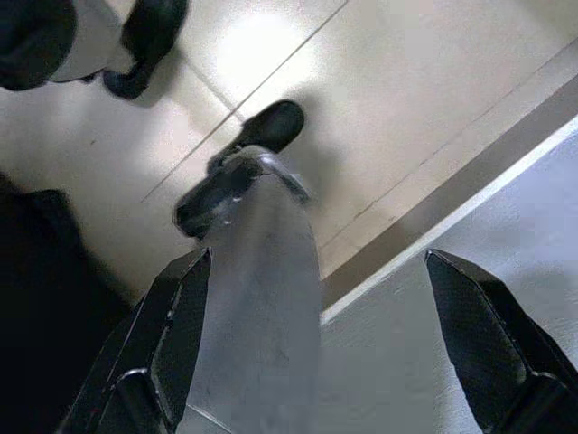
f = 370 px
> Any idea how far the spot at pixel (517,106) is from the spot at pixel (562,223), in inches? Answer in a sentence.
The distance separating the spot at pixel (517,106) and the spot at pixel (562,223) is roughly 9.7 inches.
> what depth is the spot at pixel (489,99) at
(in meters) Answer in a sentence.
The depth of the spot at pixel (489,99) is 0.625 meters.
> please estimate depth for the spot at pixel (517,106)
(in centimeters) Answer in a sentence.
The spot at pixel (517,106) sits 62.9 centimeters from the camera.
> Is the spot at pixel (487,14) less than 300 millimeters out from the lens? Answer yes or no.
No.
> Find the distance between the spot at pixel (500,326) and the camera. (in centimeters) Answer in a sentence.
The spot at pixel (500,326) appears at a camera distance of 7.5 centimeters.
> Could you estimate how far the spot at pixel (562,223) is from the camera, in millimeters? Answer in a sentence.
The range from the camera to the spot at pixel (562,223) is 485 millimeters.
